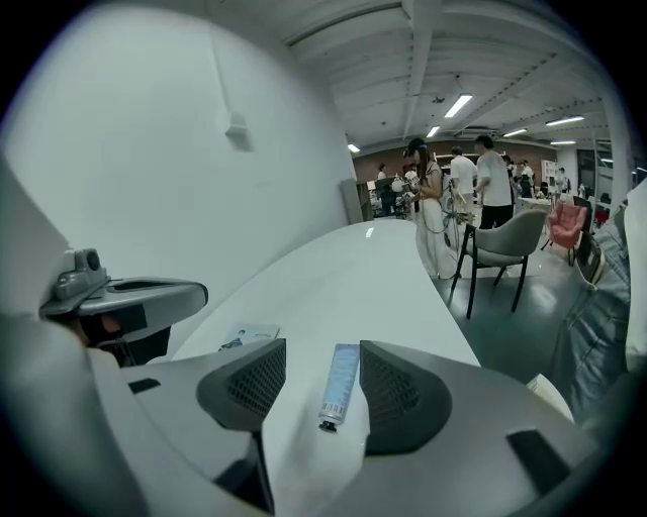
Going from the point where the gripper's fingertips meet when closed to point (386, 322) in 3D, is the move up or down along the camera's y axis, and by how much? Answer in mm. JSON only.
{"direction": "down", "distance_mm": 38}

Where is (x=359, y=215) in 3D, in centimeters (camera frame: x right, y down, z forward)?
(36.7, -47.0, 139.1)

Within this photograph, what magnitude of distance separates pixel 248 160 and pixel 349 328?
0.664 metres

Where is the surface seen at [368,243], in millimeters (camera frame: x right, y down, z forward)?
(171, -76, 532)

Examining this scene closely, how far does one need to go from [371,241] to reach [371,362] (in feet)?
1.666

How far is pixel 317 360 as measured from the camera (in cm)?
19.5

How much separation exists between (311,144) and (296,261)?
0.918m

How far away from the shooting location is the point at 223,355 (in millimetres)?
65

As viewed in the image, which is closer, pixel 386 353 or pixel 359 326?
pixel 386 353

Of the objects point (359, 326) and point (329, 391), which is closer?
point (329, 391)

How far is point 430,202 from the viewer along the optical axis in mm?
1320

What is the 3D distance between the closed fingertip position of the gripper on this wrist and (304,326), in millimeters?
167

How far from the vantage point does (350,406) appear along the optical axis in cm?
13.1

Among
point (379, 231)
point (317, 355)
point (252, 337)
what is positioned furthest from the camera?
point (379, 231)

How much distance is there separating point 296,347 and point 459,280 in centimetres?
164.0

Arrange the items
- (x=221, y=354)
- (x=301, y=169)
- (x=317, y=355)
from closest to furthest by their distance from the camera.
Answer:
(x=221, y=354) → (x=317, y=355) → (x=301, y=169)

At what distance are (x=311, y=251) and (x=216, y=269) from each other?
347mm

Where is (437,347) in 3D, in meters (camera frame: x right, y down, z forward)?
(0.153, 0.109, 0.158)

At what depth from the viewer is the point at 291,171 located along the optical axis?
734mm

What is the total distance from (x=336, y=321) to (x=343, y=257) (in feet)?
0.842

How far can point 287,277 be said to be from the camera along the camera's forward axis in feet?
1.512

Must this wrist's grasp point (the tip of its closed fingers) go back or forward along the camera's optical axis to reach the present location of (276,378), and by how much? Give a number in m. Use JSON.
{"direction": "back", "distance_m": 0.022}

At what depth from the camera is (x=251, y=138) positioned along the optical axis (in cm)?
49.8

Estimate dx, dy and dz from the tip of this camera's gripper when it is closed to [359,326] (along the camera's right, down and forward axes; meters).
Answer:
(0.069, 0.046, 0.126)

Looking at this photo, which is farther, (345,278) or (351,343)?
(345,278)

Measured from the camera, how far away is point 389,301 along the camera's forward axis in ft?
0.858

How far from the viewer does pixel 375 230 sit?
651mm
